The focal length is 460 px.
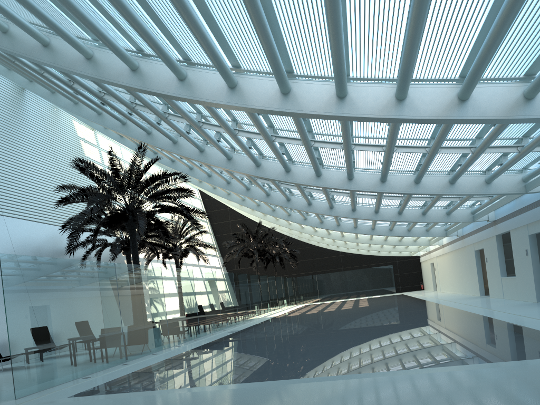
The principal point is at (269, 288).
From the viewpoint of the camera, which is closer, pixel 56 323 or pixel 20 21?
pixel 20 21

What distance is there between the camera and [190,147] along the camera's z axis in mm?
14653

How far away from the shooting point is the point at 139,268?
13.4m

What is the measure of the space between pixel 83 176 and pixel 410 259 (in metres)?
29.6

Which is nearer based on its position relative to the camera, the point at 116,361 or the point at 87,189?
the point at 116,361

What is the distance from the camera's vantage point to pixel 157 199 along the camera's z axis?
45.4ft

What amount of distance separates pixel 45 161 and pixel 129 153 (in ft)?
36.8

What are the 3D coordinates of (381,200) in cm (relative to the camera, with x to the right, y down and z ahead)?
(401, -316, 1662)

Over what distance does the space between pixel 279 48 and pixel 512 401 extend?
588cm

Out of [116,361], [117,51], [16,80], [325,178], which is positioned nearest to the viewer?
[117,51]

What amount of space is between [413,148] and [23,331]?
9.07 metres

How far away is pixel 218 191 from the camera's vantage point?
27141 millimetres

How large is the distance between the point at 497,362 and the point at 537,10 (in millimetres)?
4543

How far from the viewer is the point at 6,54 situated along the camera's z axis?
11238 millimetres

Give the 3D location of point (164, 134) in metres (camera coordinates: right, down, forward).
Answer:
(-3.18, -4.64, 13.91)

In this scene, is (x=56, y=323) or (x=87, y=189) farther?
(x=87, y=189)

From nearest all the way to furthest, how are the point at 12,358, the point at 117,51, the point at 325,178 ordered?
the point at 117,51 → the point at 12,358 → the point at 325,178

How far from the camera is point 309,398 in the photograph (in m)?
5.67

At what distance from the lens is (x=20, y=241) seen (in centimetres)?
1864

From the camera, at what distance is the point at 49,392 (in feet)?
28.2

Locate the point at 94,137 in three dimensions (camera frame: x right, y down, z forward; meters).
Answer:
(-10.81, -9.26, 28.35)

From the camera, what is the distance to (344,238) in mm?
31744

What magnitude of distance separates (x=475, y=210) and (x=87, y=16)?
15.6m
